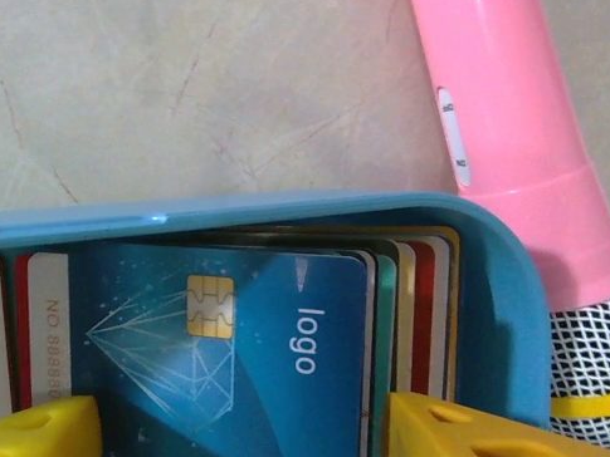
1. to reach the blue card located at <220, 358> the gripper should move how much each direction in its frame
Left 0.1 inches, then up 0.6 inches, then forward 0.0 inches
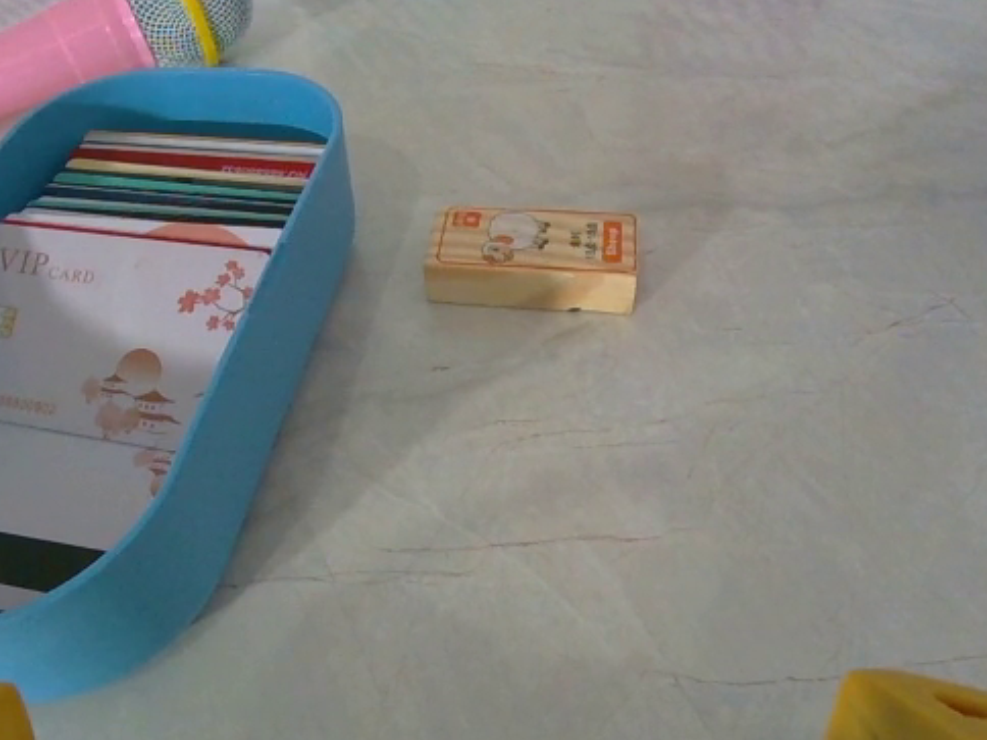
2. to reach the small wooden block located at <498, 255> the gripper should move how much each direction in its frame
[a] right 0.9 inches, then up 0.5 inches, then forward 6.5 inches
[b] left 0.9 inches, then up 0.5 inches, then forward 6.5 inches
a
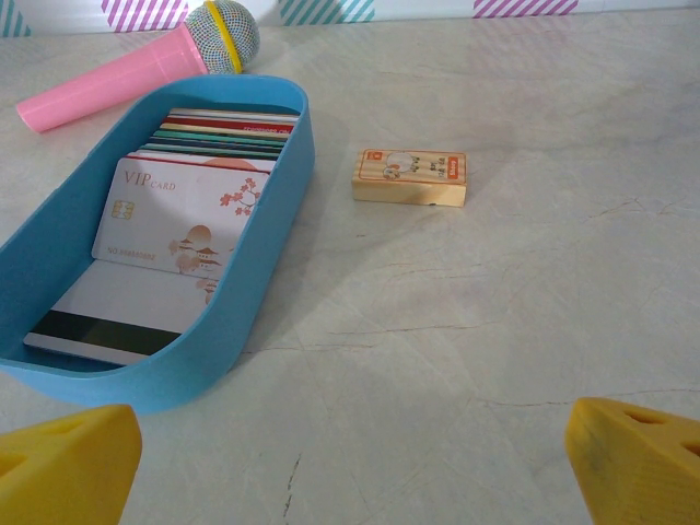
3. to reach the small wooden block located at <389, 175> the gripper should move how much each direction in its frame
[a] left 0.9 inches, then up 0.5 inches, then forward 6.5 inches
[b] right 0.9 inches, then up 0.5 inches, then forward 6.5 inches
b
